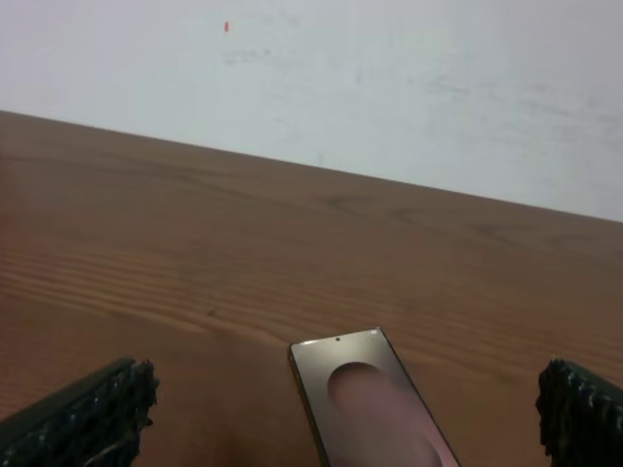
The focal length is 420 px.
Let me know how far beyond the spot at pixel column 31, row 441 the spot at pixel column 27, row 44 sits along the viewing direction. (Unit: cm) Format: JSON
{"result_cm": 52.0}

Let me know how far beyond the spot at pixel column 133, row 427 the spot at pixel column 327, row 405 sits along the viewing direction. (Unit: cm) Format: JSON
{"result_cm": 17.9}

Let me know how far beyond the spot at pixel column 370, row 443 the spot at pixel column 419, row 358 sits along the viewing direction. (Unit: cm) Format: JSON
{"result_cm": 6.5}

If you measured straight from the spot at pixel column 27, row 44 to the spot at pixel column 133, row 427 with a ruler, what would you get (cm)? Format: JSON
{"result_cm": 66.1}

